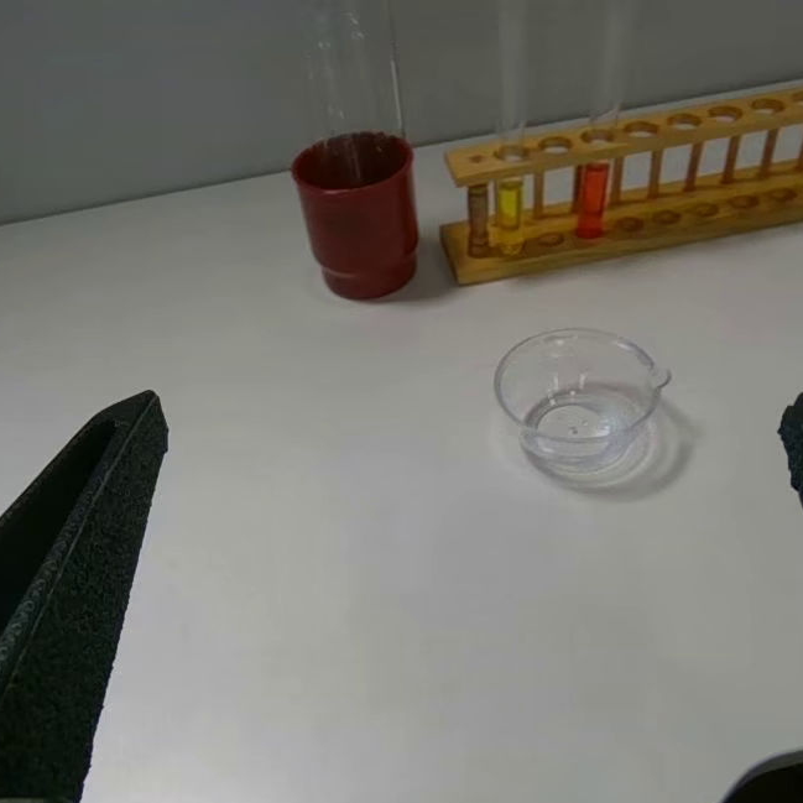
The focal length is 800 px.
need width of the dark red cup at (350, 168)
Something like 0.07 meters.
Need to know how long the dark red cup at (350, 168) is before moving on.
About 0.11 meters, I think.
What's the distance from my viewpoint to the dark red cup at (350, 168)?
Estimated at 0.55 meters.
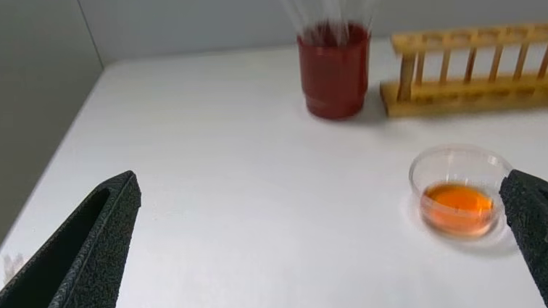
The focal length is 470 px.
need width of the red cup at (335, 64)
Something like 0.07 meters.
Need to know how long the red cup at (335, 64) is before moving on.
About 0.10 meters, I think.
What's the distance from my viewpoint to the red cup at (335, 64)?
Estimated at 0.49 meters.
